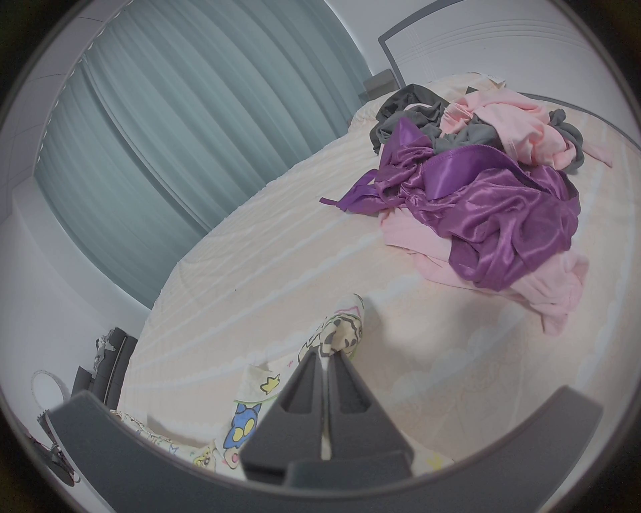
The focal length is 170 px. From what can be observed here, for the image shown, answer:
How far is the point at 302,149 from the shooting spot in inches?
43.46

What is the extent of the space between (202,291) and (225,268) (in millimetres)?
96

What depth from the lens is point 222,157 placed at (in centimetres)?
99.9

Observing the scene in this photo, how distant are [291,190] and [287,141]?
30.82 inches

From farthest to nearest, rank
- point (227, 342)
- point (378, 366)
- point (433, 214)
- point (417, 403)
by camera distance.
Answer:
1. point (227, 342)
2. point (433, 214)
3. point (378, 366)
4. point (417, 403)

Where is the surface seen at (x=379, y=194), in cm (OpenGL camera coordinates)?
(6.7, 6.9, -18.2)

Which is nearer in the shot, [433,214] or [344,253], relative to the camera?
[433,214]

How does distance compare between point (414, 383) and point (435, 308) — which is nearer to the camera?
point (414, 383)

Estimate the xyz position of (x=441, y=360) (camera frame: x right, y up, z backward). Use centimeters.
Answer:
(8.1, -7.0, -9.0)

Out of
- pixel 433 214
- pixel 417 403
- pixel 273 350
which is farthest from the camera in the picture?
pixel 273 350

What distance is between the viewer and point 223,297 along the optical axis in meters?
0.30

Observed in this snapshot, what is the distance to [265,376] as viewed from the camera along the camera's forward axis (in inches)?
5.25

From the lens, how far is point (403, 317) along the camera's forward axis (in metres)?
0.12

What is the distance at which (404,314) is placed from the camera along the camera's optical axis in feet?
0.42

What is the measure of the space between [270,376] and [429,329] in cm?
13.9

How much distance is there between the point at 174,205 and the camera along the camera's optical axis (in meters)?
1.08

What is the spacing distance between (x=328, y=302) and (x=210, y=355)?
203mm

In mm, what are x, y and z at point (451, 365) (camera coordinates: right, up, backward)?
(86, -72, -84)

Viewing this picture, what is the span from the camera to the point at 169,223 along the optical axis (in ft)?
3.73

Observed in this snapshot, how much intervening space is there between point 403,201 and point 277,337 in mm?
200

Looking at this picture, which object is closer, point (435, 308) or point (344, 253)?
point (435, 308)

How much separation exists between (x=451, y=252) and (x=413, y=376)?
3.74 inches

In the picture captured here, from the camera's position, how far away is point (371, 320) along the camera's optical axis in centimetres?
13.8
